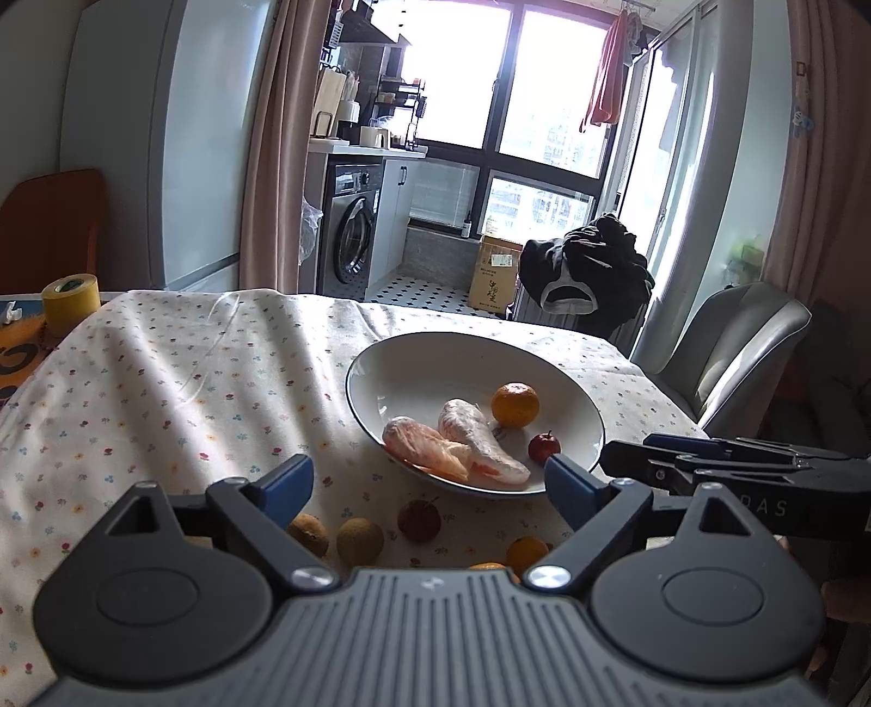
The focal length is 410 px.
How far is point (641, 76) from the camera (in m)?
1.63
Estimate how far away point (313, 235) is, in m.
1.48
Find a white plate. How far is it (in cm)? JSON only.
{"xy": [414, 359], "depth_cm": 37.0}
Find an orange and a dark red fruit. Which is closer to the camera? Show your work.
Orange: pixel (515, 404), depth ≈ 32.7 cm
Dark red fruit: pixel (418, 521), depth ≈ 22.8 cm
Depths: 22.8 < 32.7
Closer: dark red fruit
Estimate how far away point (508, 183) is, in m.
2.61
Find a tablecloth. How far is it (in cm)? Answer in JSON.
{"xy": [180, 392], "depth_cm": 29.3}
